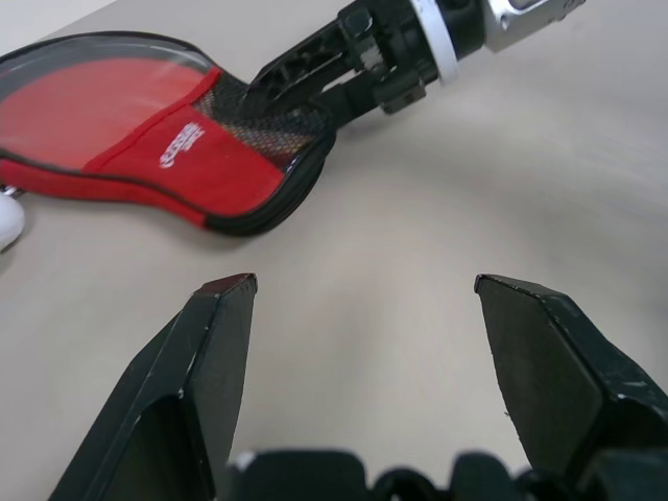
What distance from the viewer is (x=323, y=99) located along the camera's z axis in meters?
0.26

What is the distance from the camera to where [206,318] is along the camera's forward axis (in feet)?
0.23

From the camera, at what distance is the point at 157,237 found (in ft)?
0.80

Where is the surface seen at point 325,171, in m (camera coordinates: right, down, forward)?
(-0.006, -0.056, 0.286)

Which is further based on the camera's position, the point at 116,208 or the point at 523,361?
the point at 116,208

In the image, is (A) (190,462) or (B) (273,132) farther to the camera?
(B) (273,132)

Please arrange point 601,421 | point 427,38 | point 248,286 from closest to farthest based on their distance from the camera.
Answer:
point 601,421 < point 248,286 < point 427,38

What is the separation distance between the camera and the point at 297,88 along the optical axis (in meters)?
0.23

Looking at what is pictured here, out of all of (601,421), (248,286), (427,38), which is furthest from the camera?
(427,38)

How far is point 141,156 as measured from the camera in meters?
0.26

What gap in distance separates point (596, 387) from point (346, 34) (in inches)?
8.19

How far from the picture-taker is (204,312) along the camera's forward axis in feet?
0.24

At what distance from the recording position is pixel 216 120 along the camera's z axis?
28.0 cm

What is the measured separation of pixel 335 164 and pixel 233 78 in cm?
10.6

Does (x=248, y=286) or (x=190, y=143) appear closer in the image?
(x=248, y=286)

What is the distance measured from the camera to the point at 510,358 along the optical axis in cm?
8.5

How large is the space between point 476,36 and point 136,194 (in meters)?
0.21

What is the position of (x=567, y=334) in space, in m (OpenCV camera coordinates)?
(0.039, 0.014, 0.068)

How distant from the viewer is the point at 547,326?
0.07 meters

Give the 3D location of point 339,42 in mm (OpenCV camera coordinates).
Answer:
(3, -112, 218)

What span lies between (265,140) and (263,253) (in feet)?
0.25

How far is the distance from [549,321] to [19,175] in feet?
1.00
